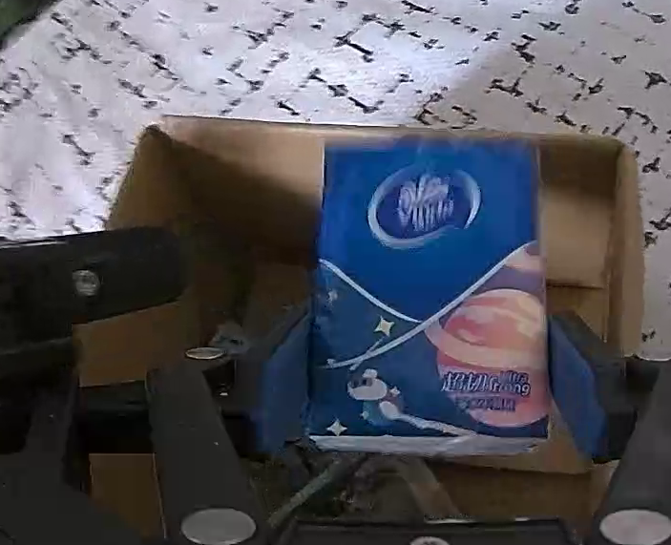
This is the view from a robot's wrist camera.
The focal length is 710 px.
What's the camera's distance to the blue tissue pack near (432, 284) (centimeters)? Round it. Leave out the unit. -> 14
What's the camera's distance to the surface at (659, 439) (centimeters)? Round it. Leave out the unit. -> 7
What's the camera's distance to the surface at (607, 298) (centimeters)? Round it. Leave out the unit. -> 24
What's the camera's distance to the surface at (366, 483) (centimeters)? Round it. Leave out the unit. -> 24
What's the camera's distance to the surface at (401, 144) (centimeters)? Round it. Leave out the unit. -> 15
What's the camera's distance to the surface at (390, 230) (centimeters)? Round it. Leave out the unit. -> 14
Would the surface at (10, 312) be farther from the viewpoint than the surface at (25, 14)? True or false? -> false
